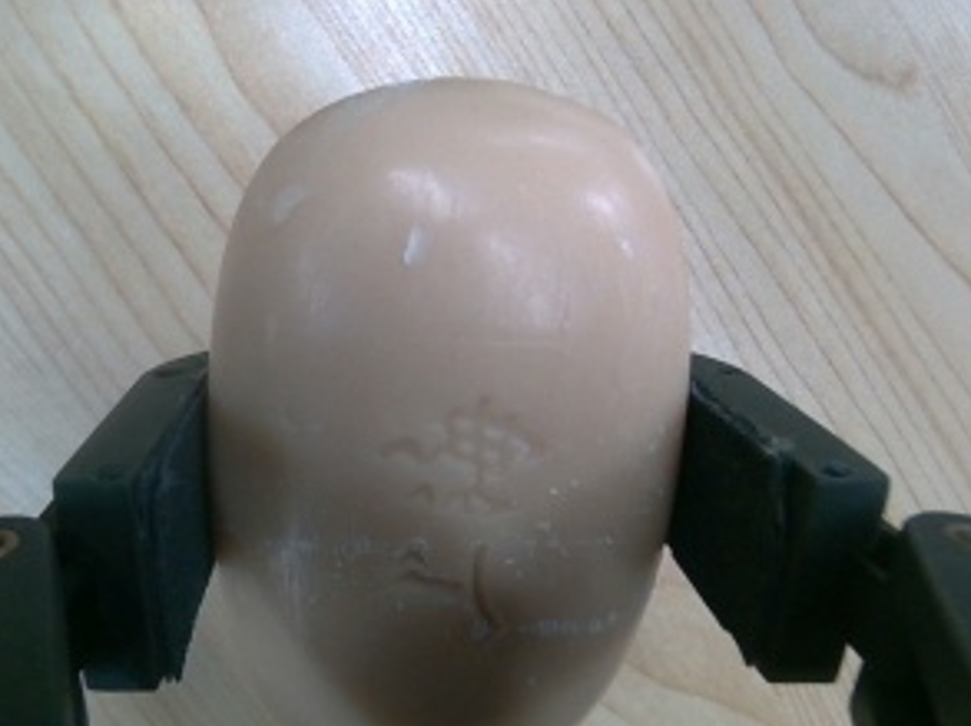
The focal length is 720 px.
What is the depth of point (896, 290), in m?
0.154
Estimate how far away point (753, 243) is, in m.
0.150
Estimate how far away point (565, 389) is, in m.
0.075
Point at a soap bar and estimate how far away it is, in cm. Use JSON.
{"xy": [452, 313], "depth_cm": 7.2}
